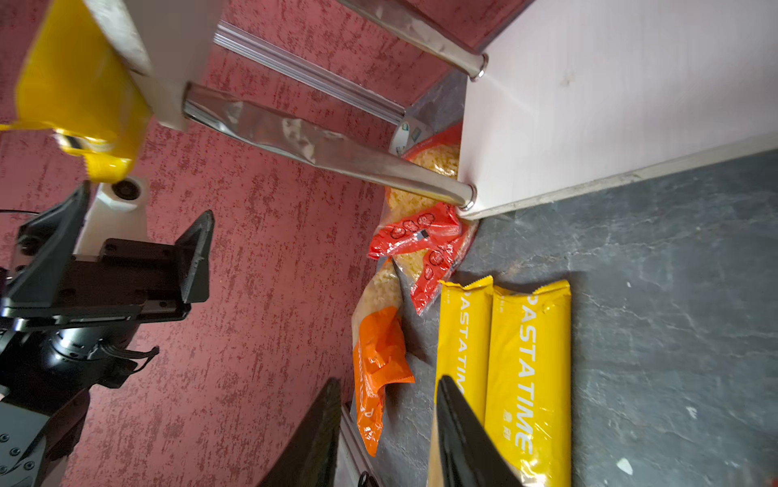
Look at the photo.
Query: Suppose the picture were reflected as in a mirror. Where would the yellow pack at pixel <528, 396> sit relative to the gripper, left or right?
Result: left
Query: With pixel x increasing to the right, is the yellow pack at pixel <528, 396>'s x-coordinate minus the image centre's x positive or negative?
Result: positive
